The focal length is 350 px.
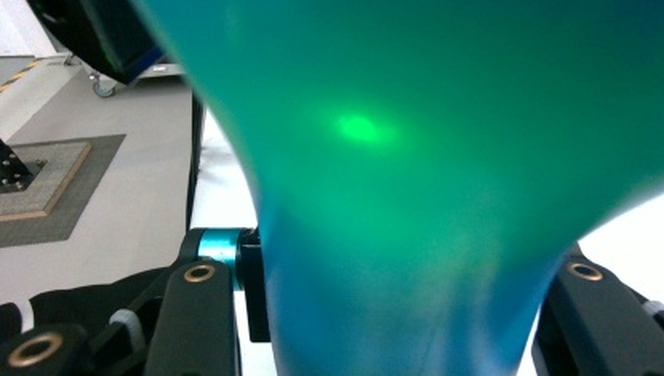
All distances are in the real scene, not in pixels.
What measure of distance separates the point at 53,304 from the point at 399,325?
370 millimetres

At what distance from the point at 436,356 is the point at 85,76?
252.2cm

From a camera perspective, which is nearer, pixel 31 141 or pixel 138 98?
pixel 31 141

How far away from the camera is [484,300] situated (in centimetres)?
5.8

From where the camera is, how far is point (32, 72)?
6.727ft

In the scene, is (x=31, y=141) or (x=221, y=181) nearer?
(x=221, y=181)

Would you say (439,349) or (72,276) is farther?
(72,276)

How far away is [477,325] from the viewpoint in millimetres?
61

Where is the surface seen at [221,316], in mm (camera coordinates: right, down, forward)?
(-19, 22, 60)

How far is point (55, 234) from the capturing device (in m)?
1.10

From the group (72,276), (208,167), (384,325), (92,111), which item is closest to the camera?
(384,325)

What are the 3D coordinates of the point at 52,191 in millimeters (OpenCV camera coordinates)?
(-971, 11, 1197)

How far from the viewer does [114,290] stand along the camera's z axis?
12.83 inches

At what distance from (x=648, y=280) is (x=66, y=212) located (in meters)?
1.46

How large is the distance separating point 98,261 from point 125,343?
3.844 feet

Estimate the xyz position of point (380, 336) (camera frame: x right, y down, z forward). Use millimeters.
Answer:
(9, 26, 62)

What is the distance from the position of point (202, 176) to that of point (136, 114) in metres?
1.66

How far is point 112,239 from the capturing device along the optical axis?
1082 millimetres

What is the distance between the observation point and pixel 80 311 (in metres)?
0.30

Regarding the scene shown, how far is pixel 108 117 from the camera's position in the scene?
164.5cm

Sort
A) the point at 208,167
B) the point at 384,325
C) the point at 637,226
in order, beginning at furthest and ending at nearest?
the point at 208,167 > the point at 637,226 > the point at 384,325

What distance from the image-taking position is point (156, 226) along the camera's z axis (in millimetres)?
1121

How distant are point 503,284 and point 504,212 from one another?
1.4 centimetres
